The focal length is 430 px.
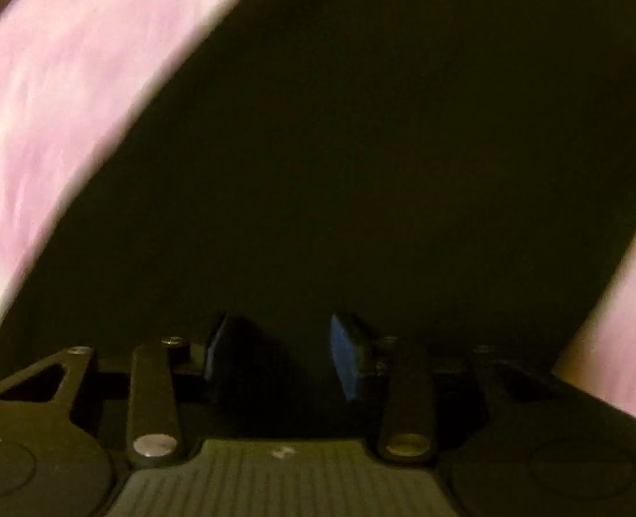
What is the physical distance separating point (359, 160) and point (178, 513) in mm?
141

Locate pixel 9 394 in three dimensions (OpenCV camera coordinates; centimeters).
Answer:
(-6.4, 3.0, 7.0)

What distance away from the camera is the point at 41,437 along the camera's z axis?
0.058 m

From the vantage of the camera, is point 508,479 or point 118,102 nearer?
point 508,479

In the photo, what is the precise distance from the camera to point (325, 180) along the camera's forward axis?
0.168 metres

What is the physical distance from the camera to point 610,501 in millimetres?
46

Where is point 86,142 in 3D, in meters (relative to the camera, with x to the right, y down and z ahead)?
(-0.125, -0.062, 0.205)

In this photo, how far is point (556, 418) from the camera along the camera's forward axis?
0.226 ft

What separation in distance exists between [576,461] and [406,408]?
0.112 ft

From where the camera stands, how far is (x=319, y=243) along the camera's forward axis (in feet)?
0.551

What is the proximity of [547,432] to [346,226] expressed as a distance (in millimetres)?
115

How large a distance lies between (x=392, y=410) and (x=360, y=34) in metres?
0.171

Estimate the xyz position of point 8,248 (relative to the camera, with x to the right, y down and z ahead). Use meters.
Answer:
(-0.180, -0.003, 0.205)

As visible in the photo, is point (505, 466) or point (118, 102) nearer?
point (505, 466)

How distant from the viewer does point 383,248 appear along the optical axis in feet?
0.543

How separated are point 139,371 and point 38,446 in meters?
0.033

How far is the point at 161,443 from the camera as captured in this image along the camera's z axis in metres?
0.062

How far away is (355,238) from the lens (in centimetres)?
16.7

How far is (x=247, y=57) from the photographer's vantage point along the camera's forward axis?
0.192 meters
